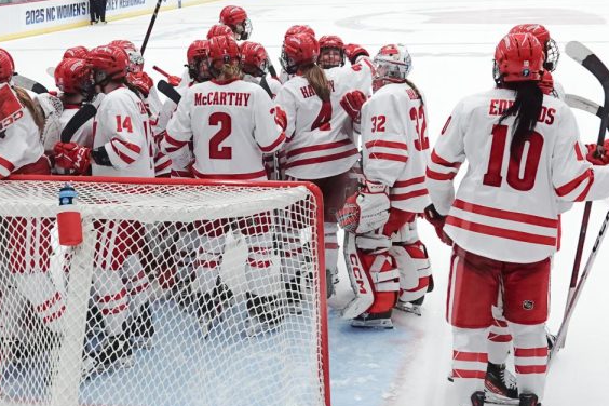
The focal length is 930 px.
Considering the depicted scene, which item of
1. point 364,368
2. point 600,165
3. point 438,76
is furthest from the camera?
point 438,76

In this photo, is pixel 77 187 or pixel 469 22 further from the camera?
pixel 469 22

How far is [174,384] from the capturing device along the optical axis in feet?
10.1

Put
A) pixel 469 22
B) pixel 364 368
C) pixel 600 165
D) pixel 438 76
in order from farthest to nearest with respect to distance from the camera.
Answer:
1. pixel 469 22
2. pixel 438 76
3. pixel 364 368
4. pixel 600 165

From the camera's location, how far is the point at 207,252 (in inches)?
122

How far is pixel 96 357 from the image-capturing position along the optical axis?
322 cm

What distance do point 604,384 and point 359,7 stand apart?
1678 cm

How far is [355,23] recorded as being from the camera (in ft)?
52.0

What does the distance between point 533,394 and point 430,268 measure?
4.27ft

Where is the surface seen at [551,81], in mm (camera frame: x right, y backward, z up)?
(715, -2647, 352)

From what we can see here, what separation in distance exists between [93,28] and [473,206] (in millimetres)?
15078

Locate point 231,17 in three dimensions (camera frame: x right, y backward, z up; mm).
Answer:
(-363, -4730, 934)

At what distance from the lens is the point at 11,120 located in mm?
3157

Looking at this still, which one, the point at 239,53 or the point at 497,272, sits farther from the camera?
the point at 239,53

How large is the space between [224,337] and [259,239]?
1.12 feet

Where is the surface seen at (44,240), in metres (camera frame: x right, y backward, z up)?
(-0.85, -3.16, -0.12)

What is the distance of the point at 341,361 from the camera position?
3516 millimetres

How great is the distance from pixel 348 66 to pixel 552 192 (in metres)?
1.76

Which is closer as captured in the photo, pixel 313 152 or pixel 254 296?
pixel 254 296

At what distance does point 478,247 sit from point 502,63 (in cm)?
54

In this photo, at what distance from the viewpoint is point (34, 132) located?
10.9ft

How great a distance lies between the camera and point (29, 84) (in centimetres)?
407

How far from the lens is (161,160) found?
4.00 metres
